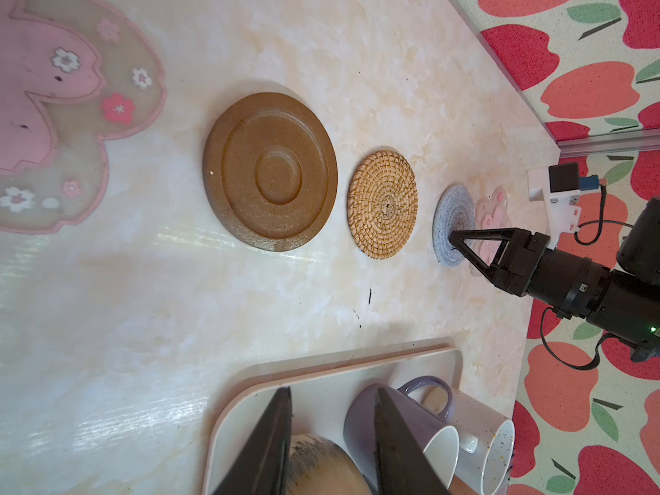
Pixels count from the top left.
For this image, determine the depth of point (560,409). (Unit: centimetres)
That's 65.7 centimetres.
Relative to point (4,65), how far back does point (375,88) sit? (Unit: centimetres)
Depth difference is 14.3 centimetres.
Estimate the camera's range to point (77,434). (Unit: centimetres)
Roughly 16.5 centimetres.
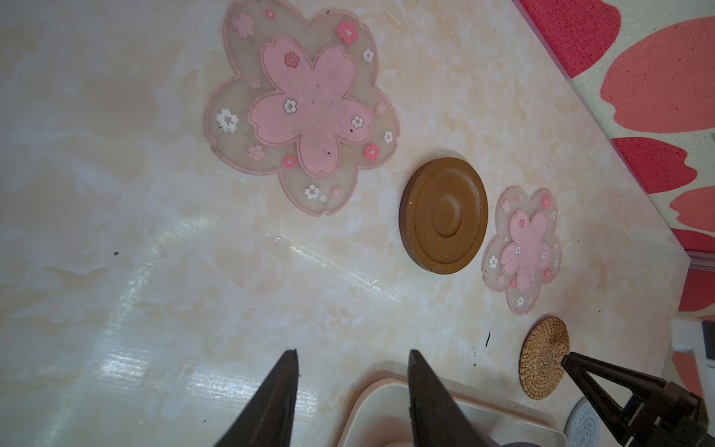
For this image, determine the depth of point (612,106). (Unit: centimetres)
That's 38.8 centimetres.
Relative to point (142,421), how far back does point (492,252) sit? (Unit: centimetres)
Depth difference is 12.8 centimetres.
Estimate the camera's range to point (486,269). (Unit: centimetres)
Roughly 29.0 centimetres.
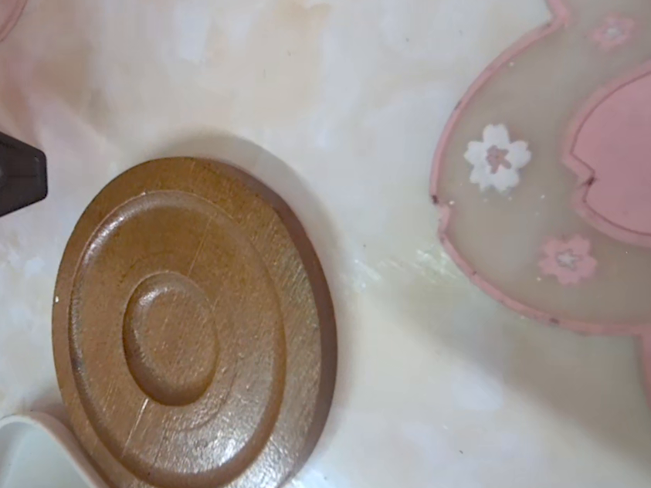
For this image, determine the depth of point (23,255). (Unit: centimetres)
That's 20.3 centimetres.
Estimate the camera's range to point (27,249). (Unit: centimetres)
Roughly 20.2 centimetres.
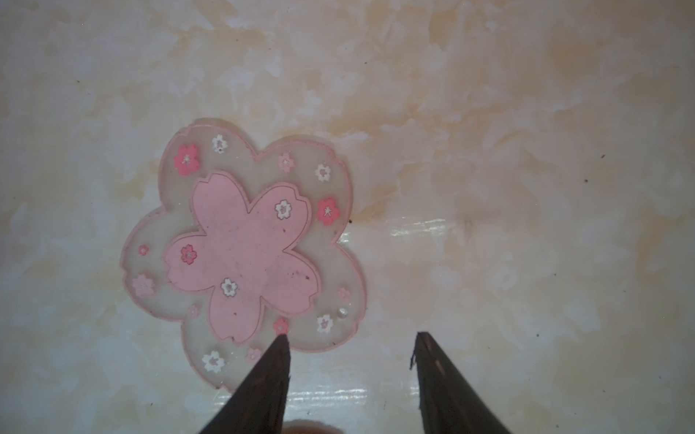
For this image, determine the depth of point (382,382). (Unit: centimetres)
That's 15.3 centimetres.
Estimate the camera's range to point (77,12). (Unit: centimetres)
Roughly 15.3 centimetres.
